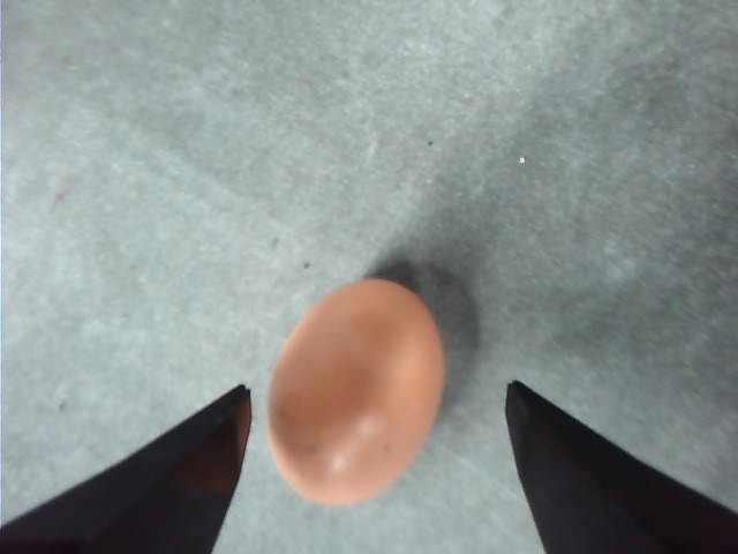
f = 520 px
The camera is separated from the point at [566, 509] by 9 cm.
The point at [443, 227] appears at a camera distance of 15 cm.
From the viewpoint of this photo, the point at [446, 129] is 15 cm away.
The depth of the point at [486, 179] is 14 cm.
